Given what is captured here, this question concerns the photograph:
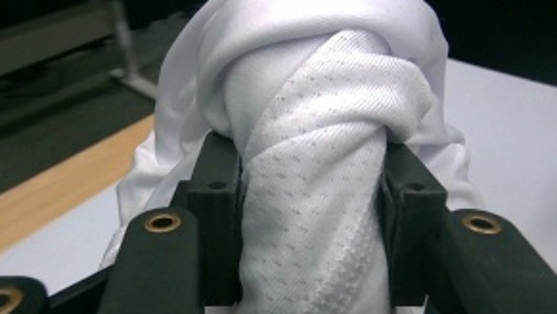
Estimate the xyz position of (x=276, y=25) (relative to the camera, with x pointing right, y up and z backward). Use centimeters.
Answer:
(-0.1, 2.9, -9.4)

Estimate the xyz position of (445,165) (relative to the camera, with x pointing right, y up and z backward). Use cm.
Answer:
(5.3, -0.3, -13.5)

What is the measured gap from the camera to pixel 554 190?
0.387 metres

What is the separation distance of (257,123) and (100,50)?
2.415m

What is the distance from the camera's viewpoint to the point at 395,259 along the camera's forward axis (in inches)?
3.37

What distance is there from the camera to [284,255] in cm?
8.4

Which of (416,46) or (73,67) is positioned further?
(73,67)

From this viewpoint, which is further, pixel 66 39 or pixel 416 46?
pixel 66 39

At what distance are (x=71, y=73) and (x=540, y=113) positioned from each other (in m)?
2.065

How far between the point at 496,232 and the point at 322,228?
1.26 inches

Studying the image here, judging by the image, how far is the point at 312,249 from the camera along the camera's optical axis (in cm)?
8.5

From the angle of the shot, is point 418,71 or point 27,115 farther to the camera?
point 27,115

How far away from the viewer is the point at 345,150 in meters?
0.090

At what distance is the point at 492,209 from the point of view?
1.195 ft

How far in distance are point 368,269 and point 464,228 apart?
0.021 m

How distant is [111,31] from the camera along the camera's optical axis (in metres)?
1.802

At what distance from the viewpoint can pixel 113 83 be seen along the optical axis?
1.952 m

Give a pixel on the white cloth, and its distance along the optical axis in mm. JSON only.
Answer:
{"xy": [314, 194], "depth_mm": 87}
